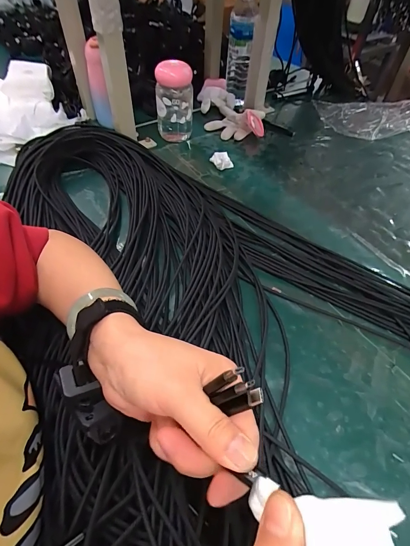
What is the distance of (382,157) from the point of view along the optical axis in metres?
0.657

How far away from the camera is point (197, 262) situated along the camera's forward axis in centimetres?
41.0

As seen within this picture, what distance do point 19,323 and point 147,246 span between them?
0.604 ft

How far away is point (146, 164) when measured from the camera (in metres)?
0.537

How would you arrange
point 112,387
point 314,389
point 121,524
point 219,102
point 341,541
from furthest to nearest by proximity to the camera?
point 219,102
point 314,389
point 121,524
point 112,387
point 341,541

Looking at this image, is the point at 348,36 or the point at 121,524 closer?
the point at 121,524

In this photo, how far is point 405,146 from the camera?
68.7cm

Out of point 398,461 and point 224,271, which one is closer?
point 398,461

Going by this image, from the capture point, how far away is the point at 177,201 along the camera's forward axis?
476 millimetres

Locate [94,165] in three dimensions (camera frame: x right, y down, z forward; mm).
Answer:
(-199, -195, 550)

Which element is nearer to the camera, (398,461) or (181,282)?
(398,461)

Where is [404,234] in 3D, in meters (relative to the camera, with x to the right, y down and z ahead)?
(0.324, -0.062, 0.495)

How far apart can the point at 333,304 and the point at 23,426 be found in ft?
1.179

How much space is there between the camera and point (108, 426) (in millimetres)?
227

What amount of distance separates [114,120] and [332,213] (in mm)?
427

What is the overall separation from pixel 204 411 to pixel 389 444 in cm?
25.1

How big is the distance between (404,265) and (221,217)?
0.285 metres

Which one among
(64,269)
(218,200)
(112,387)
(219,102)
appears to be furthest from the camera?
(219,102)

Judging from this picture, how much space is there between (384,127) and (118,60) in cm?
59.1

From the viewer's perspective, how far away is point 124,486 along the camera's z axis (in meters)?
0.232

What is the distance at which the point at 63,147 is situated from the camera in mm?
541

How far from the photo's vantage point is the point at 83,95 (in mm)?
649

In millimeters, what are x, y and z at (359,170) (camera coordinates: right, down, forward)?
(311, -207, 612)
